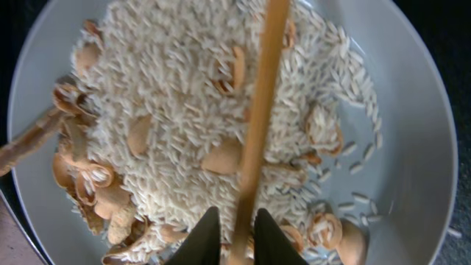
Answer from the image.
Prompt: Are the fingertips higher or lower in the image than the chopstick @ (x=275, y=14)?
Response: lower

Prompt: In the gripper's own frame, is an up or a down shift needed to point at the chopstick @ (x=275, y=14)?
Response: up

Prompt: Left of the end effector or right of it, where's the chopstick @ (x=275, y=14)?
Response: right

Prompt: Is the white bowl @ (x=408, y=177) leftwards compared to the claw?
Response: no

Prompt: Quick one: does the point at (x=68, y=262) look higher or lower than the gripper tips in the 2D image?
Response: lower

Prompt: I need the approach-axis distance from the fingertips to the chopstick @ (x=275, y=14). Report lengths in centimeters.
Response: 3.1 cm

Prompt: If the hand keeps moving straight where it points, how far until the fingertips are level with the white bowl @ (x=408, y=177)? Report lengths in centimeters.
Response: 0.5 cm

